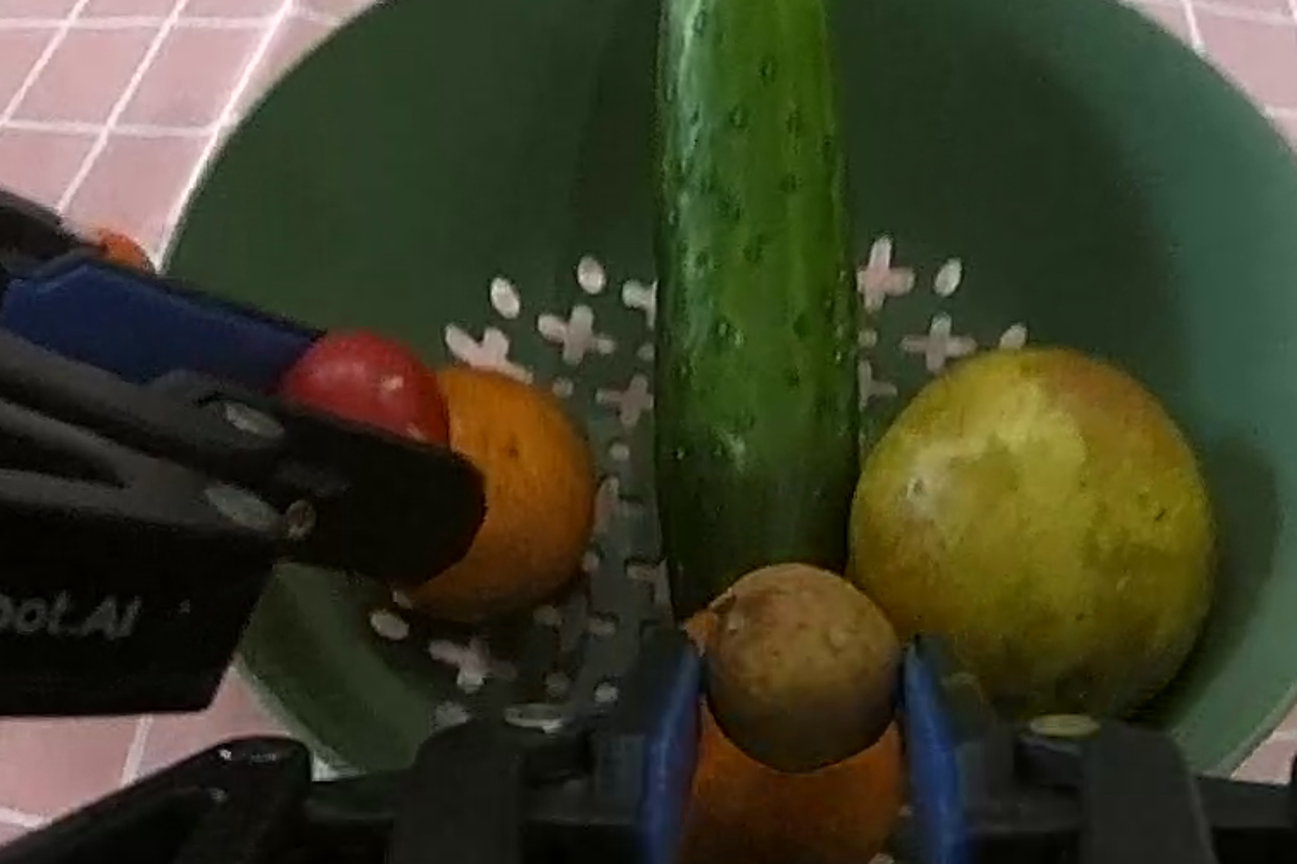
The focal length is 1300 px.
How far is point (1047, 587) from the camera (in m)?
0.191
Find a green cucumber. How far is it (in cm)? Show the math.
Pixel: (761, 419)
Edges: (659, 261), (851, 261)
Size in pixels = 851 - 659 = 192 px
Physical size ≈ 3.4 cm
Distance = focal length · physical size / size in pixels = 1300 · 3.4 / 192 = 23.0 cm
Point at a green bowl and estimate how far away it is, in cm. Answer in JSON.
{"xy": [445, 180], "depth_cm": 25.3}
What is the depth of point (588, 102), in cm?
26.6
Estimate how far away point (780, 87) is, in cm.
23.0
